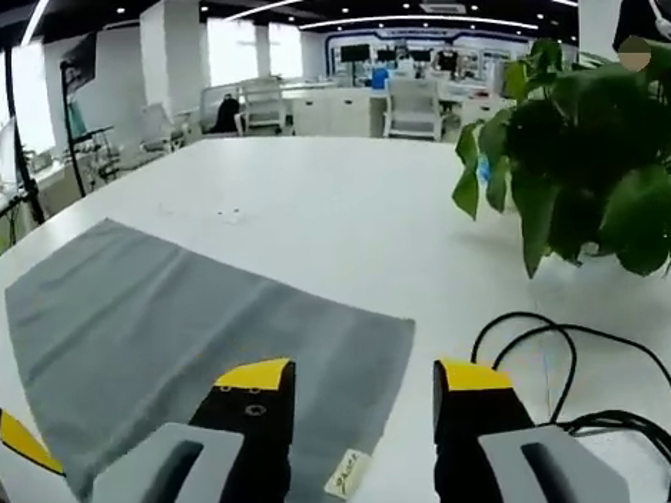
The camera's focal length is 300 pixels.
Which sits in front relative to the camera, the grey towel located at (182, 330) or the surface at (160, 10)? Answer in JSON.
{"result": "grey towel located at (182, 330)"}
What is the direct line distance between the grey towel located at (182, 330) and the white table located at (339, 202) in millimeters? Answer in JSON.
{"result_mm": 346}
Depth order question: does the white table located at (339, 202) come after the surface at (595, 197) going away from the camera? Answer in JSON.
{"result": true}
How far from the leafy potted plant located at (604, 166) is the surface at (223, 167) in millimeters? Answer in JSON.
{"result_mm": 841}
